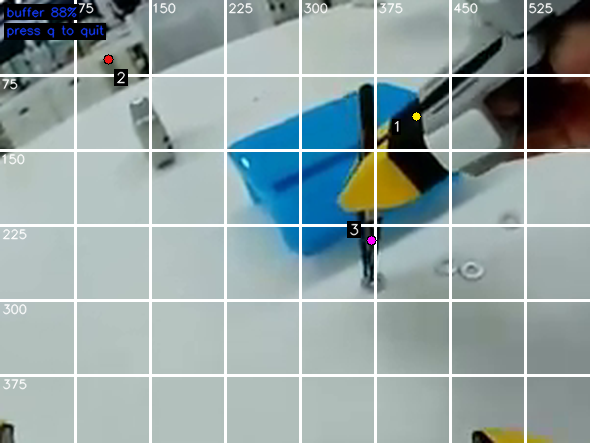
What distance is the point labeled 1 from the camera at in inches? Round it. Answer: 8 in
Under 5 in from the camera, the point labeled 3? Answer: No
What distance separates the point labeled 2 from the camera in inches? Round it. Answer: 93 in
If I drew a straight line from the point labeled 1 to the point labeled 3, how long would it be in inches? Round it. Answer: 3 in
